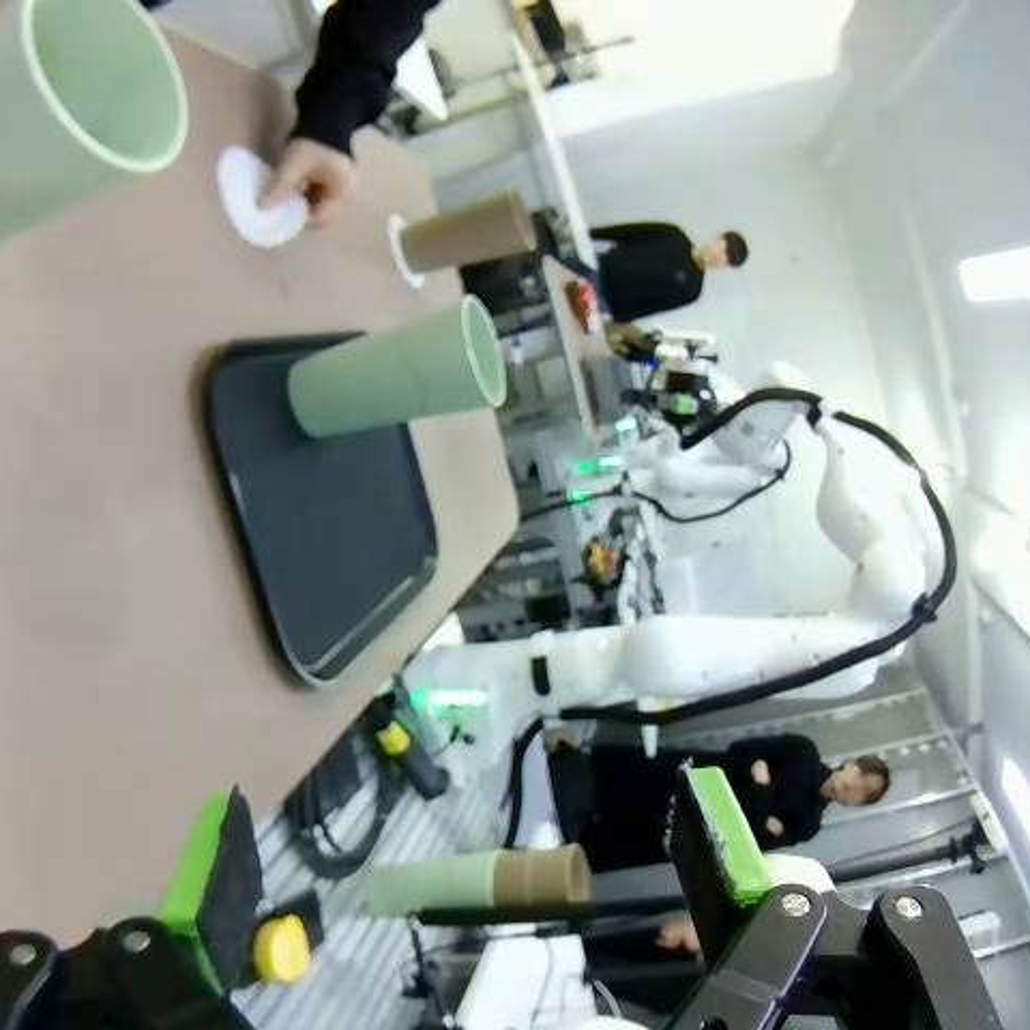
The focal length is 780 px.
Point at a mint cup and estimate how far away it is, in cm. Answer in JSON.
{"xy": [438, 363], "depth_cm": 56.0}
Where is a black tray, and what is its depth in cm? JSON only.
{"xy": [329, 513], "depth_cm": 64.4}
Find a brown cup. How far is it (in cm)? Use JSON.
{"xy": [486, 230], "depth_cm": 88.6}
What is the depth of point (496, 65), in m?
3.337
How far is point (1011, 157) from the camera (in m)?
2.265
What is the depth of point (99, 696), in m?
0.383
